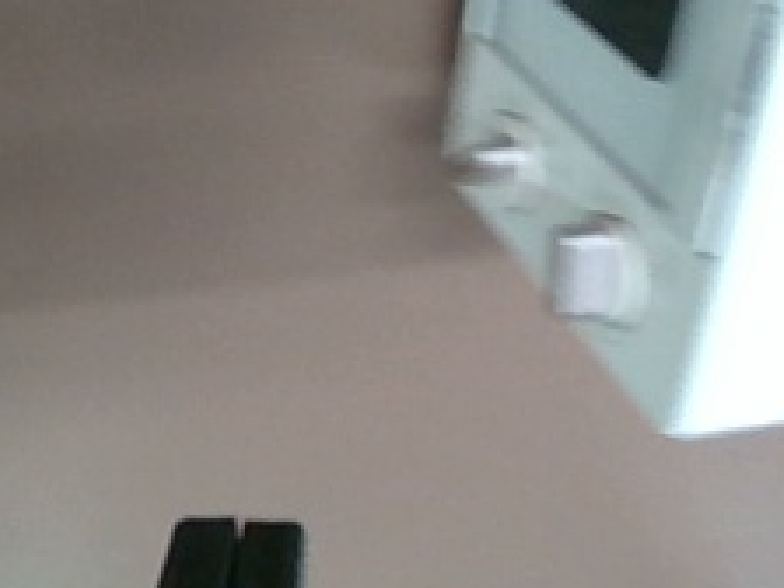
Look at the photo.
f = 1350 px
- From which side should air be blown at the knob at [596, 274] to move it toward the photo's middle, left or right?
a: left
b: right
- b
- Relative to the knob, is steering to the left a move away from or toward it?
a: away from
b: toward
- a
